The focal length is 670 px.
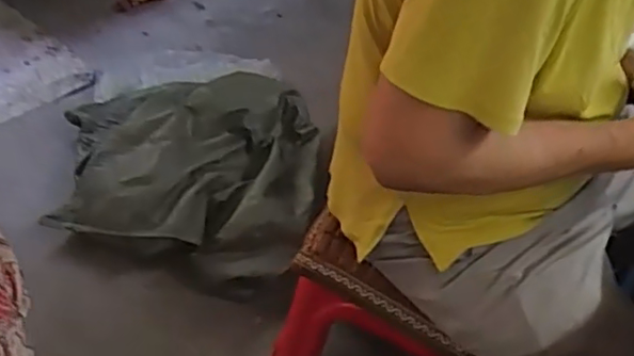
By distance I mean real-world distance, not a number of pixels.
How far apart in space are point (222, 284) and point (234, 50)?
823 millimetres

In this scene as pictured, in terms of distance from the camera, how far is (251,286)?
1.341 metres

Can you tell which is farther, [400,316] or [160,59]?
[160,59]

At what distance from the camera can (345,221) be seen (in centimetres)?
77.3

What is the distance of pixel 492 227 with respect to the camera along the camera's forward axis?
678 millimetres

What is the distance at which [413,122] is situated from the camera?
54.0 cm

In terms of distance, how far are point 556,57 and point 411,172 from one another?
0.153m

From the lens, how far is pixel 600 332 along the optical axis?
2.034 feet

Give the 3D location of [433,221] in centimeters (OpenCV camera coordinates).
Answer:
(12.1, 4.5, 69.5)

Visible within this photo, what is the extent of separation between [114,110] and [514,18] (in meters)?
1.228

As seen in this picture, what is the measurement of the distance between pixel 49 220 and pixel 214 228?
32.5 cm

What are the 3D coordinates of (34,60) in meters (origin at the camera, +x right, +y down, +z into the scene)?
(-0.723, -0.302, 1.714)

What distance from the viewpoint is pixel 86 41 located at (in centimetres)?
182.6

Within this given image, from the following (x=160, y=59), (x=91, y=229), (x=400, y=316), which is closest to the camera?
(x=400, y=316)

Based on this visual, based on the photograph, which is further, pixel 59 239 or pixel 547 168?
pixel 59 239

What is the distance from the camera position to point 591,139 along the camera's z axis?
1.926ft

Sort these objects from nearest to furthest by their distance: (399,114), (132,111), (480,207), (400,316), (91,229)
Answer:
(399,114)
(480,207)
(400,316)
(91,229)
(132,111)

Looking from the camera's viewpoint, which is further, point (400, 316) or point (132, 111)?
point (132, 111)

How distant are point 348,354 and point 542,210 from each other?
2.086ft

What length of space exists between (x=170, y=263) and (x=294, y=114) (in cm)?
46.0

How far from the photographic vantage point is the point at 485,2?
0.470m

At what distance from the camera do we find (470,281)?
2.229 feet

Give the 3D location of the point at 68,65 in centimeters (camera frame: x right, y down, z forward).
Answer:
(-64.2, -29.1, 173.2)
